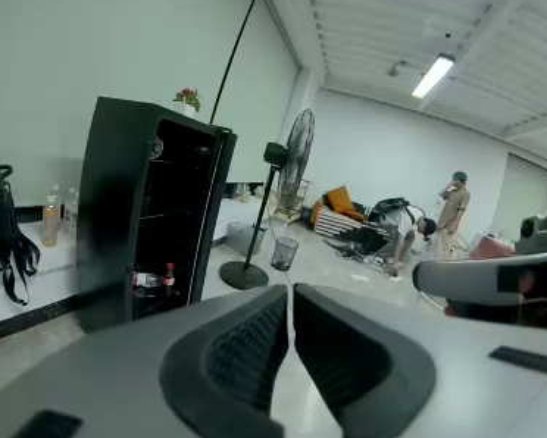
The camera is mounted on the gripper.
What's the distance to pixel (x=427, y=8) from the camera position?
126.9 cm
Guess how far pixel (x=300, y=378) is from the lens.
113.1 cm
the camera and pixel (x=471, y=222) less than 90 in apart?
No
